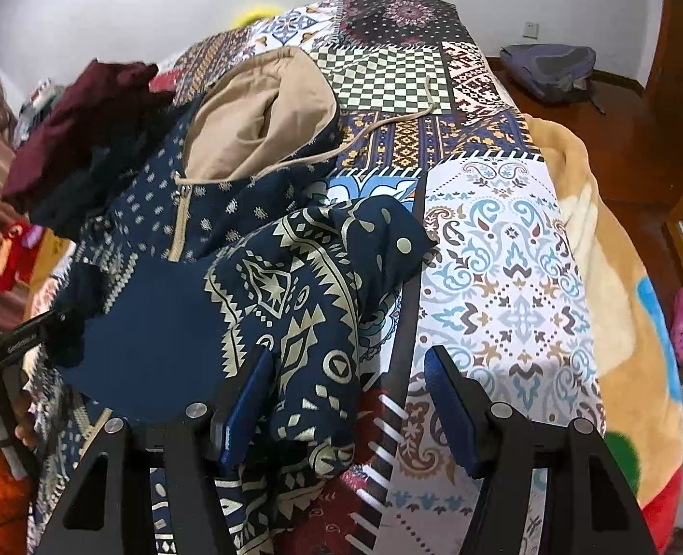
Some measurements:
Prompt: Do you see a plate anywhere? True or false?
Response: false

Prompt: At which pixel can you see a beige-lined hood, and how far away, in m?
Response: (243, 118), 0.28 m

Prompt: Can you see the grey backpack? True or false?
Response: true

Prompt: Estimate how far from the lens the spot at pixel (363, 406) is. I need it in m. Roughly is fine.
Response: That's 0.11 m.

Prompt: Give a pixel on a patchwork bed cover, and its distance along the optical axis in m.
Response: (499, 248), 0.14 m

